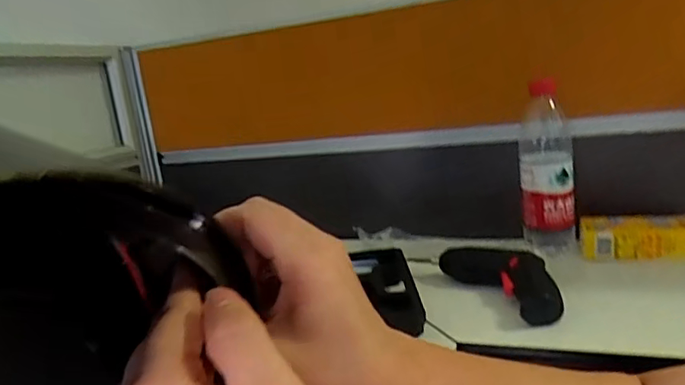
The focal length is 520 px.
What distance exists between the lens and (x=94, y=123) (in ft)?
2.897

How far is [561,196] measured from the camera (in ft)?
2.154

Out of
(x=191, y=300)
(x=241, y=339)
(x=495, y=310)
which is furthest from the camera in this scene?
(x=495, y=310)

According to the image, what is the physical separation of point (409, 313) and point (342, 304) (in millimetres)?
310

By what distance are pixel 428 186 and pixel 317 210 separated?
0.191 meters

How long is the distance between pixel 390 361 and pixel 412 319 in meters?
0.283

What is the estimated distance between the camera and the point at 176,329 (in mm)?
186

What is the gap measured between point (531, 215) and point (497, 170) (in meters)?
0.103

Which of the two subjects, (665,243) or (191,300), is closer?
(191,300)

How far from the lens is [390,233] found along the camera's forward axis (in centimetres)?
79.1

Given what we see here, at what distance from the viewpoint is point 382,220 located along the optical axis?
854mm

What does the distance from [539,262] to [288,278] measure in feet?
1.470

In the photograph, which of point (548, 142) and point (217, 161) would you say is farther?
point (217, 161)

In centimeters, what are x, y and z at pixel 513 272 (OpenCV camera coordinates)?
(19.0, 8.9, 58.0)

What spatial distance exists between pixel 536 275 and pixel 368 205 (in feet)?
1.100

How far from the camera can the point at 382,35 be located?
0.792 metres

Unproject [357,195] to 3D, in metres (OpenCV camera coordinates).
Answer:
(0.024, 0.004, 0.853)

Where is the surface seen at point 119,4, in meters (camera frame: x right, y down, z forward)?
(-0.308, -0.260, 0.717)

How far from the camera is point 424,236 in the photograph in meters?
0.773

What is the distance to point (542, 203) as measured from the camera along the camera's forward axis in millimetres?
662

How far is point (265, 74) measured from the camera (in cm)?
80.2

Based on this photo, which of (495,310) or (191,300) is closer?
(191,300)

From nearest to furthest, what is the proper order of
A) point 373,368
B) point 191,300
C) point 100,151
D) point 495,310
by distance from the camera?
point 191,300 → point 373,368 → point 495,310 → point 100,151
